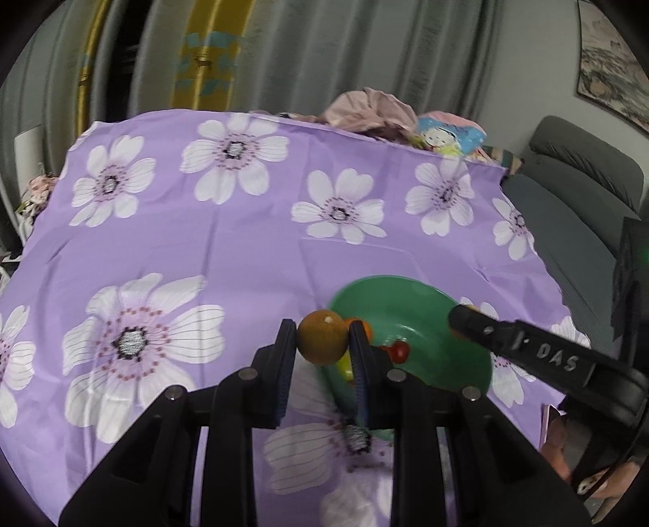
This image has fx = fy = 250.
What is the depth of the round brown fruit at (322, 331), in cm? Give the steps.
Physical span ~ 2.7 cm
Opposite edges: (322, 309), (322, 365)
Apparent span = 365 - 309 = 56 px
Distance from the camera = focal length * physical span / apparent span = 250 * 2.7 / 56 = 12.1 cm
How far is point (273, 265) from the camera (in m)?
0.39
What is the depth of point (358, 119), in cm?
54.4
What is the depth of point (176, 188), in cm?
46.5
